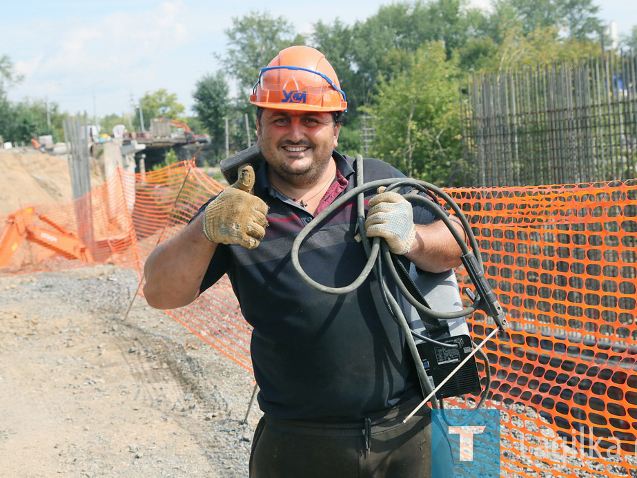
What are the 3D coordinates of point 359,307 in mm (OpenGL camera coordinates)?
(133, -225, -1892)

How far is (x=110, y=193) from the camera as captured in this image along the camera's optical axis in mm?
14917

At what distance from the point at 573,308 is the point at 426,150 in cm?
843

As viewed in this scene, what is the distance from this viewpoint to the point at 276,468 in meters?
2.01

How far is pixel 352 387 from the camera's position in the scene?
1.87m

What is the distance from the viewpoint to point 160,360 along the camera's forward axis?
598 cm

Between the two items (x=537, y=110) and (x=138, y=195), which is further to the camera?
(x=138, y=195)

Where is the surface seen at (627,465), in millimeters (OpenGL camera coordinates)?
(1358, -993, -2517)

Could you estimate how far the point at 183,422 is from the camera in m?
4.48

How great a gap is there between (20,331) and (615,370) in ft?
22.6

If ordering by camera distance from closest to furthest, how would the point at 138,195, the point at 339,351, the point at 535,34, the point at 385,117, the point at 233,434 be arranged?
the point at 339,351
the point at 233,434
the point at 138,195
the point at 385,117
the point at 535,34

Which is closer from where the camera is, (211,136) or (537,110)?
(537,110)

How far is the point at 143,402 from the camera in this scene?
4951 mm

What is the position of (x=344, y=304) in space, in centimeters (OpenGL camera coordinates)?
(9, -21, -188)

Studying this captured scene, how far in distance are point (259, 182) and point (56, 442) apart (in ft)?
10.6

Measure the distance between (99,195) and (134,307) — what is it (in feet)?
22.2

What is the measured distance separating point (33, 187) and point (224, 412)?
2868 cm

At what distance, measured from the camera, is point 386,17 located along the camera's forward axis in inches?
2079

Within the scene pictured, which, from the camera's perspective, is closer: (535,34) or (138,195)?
(138,195)

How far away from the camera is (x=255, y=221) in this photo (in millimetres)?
1800

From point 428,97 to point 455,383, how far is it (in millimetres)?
14847

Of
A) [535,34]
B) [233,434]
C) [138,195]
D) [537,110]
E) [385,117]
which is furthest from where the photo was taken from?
[535,34]

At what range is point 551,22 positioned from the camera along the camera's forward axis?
2526 inches
